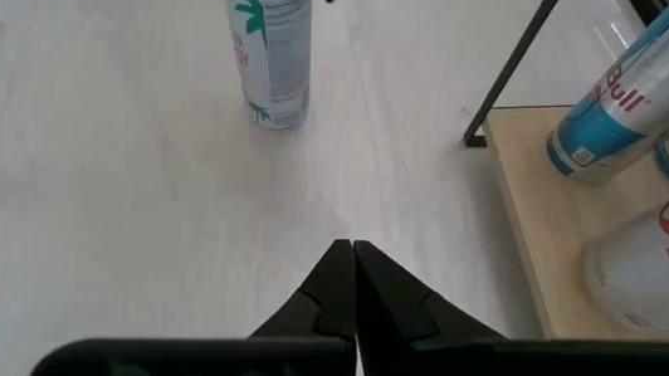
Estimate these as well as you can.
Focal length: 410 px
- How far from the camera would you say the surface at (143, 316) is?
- Approx. 27.7 centimetres
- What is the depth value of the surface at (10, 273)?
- Approx. 28.4 centimetres
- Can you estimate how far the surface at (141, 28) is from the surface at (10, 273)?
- Approx. 26.8 centimetres
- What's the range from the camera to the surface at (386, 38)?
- Approx. 42.9 centimetres
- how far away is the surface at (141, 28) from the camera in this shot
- Approx. 41.5 centimetres
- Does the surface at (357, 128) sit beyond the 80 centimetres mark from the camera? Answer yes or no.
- No
